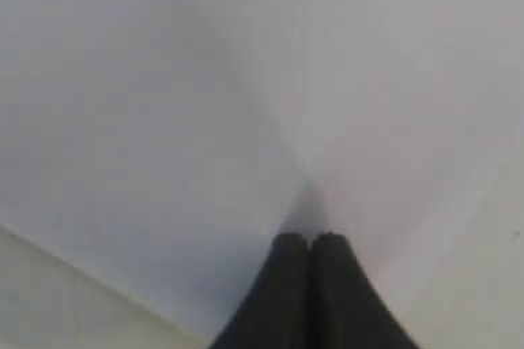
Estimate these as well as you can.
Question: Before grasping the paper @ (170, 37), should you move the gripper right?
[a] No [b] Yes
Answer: a

